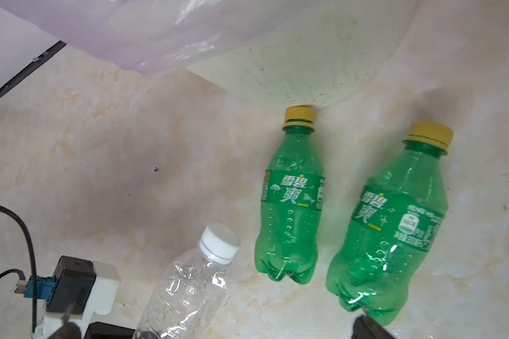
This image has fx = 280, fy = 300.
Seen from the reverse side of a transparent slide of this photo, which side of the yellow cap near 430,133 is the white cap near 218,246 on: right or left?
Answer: right
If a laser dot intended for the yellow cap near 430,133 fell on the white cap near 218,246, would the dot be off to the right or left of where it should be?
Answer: left
